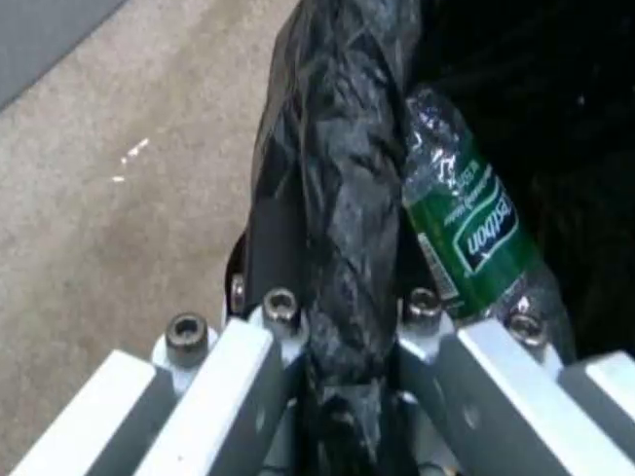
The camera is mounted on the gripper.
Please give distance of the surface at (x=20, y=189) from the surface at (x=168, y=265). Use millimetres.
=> 156 millimetres.
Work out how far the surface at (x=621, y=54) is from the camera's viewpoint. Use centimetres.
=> 21.5 centimetres.
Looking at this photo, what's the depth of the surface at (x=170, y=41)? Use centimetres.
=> 56.4 centimetres.
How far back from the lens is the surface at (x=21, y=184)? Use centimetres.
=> 43.9 centimetres.
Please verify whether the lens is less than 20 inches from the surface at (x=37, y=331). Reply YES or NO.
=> YES.
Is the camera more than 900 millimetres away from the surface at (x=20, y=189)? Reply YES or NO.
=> NO.
